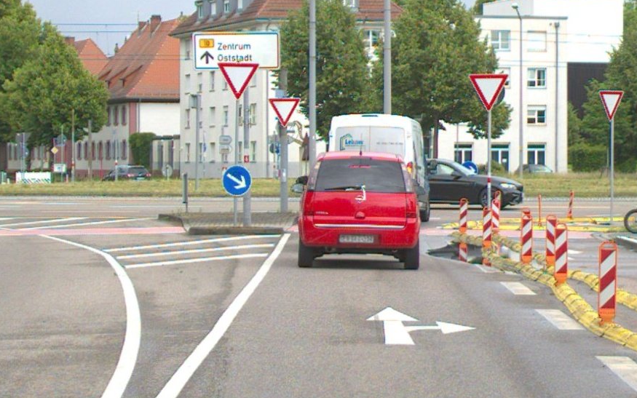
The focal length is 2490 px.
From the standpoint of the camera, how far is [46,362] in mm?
18468

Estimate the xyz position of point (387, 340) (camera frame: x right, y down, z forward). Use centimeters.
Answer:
(57, 115, 2036)

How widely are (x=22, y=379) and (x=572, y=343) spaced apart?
5.89m

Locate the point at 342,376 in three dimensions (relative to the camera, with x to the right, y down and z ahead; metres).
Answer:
(0.16, 1.19, 16.80)

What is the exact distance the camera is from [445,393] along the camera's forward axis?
15.8 metres

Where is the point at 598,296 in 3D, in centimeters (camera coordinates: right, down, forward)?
(291, 101, 2589)

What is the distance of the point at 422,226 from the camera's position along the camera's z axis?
111 feet

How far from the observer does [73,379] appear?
17.0 meters

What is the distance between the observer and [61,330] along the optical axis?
71.5 feet

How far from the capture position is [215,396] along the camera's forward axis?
15.6m

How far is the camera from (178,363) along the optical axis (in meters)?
18.2

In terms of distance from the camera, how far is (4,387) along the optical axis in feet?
54.3

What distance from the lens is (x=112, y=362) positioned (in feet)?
59.9

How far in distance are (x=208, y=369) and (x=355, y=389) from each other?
1.82 m

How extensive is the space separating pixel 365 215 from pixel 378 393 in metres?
18.0
